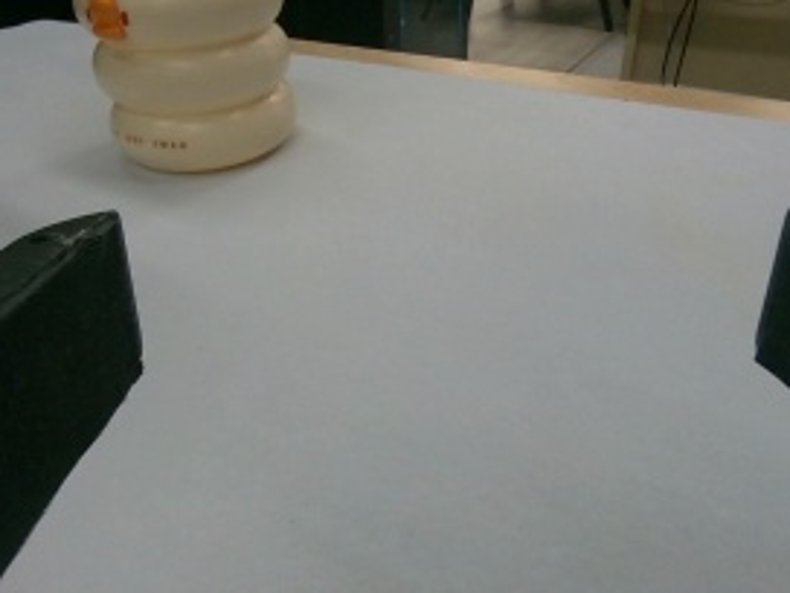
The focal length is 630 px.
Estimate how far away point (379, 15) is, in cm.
158.2
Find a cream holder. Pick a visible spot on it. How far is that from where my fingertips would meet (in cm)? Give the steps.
Where the fingertips would meet: at (452, 281), depth ≈ 11.2 cm
Cream holder: at (187, 59), depth ≈ 30.4 cm
Ahead = object depth − fingertip depth = 30.4 − 11.2 = 19.2 cm
Right of the fingertips ≈ -11.3 cm
Down from the fingertips ≈ -9.5 cm
Total distance = √(ahead² + right² + down²) = √(19.2² + (-11.3)² + (-9.5)²) = 24.2 cm
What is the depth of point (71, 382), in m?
0.07
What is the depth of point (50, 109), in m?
0.43
